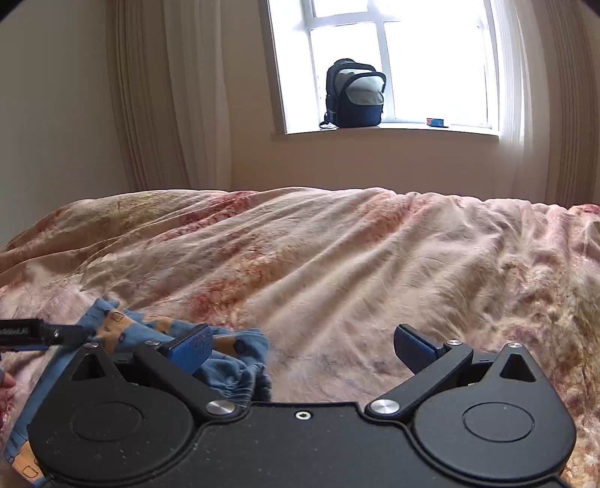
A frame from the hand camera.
[INFO] distance from camera to pixel 335,98: 145.2 cm.
[INFO] the dark backpack seen at 354,95 distance from viewpoint: 137.2 cm.
[INFO] true distance the dark backpack seen at 354,95 to pixel 335,98: 13.2 cm.
[INFO] estimated depth of the pants seen at 228,366: 16.1 cm.
[INFO] pixel 436,310 observed depth: 21.1 cm.
[INFO] pixel 257,279 camera range: 27.7 cm.
